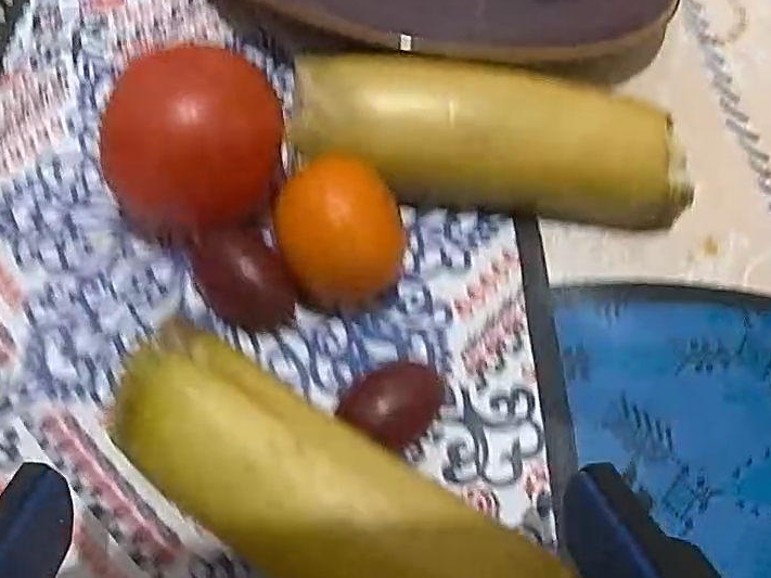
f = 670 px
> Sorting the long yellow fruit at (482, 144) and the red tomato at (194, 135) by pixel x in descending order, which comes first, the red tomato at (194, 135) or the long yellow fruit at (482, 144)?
The long yellow fruit.
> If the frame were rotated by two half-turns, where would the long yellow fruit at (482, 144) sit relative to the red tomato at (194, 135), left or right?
Right.
